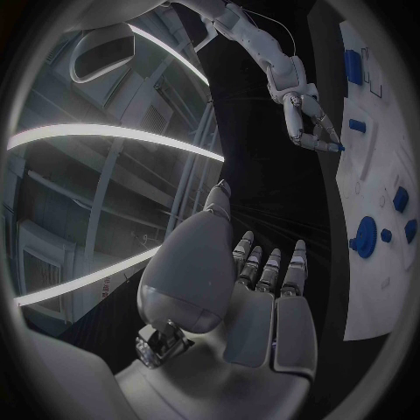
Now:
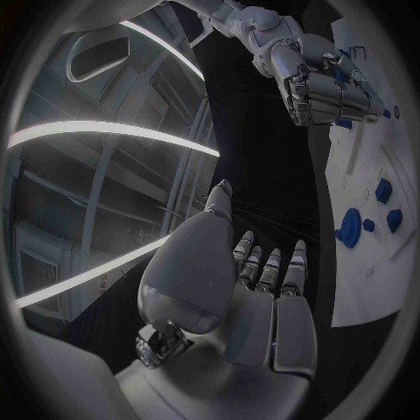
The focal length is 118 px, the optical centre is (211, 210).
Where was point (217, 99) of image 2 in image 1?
[222, 103]
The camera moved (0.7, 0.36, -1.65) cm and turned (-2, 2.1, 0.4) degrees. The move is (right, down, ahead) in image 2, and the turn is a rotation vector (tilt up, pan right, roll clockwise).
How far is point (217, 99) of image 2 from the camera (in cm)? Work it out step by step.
Match in image 1: (222, 103)
Lens distortion: too large to triangulate
Depth by eye ≈ 137.1 cm
